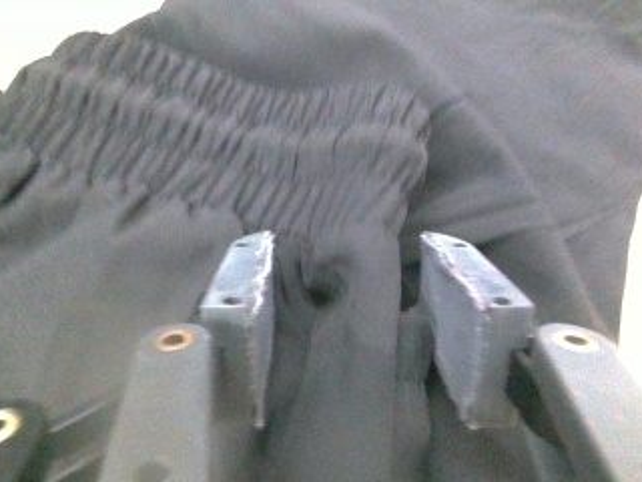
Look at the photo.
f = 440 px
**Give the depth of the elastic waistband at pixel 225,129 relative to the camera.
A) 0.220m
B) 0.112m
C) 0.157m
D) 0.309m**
C)

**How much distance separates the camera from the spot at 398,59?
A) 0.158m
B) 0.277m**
A)

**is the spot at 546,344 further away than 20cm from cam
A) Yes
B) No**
B)

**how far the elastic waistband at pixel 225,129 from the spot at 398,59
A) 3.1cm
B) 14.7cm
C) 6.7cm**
C)

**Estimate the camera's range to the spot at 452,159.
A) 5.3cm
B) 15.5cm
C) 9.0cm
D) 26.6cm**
B)

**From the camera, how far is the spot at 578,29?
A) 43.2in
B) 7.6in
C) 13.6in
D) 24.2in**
B)

